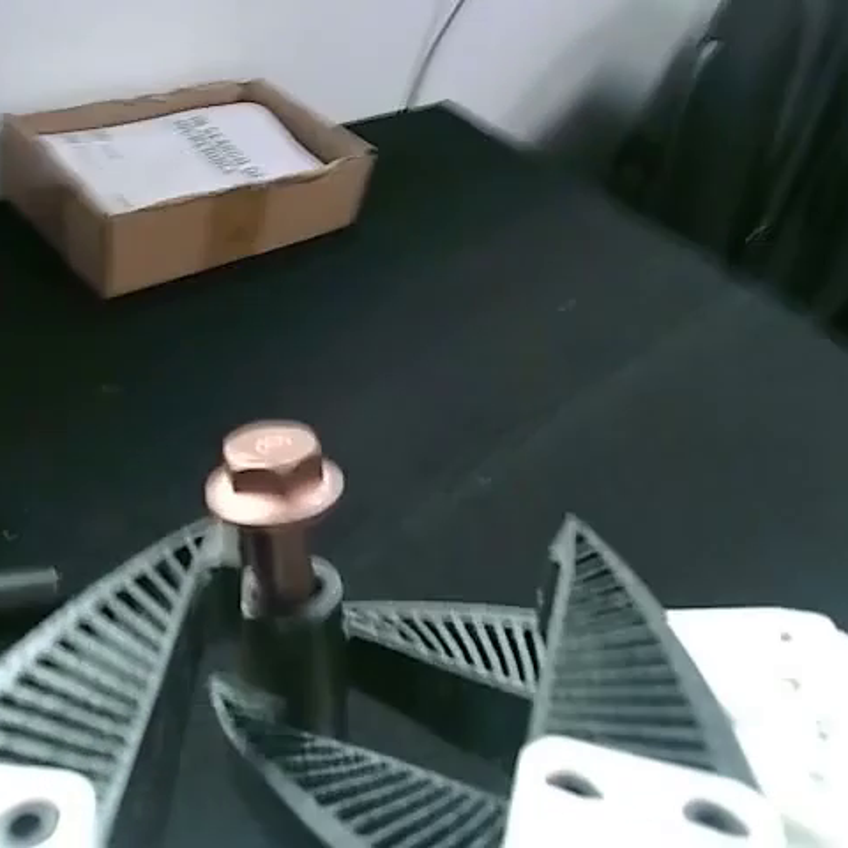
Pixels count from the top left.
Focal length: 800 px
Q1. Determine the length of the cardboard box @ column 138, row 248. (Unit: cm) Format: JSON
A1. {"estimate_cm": 21.1}

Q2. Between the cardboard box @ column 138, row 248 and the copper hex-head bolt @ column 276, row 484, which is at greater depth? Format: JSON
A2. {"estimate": "cardboard box"}

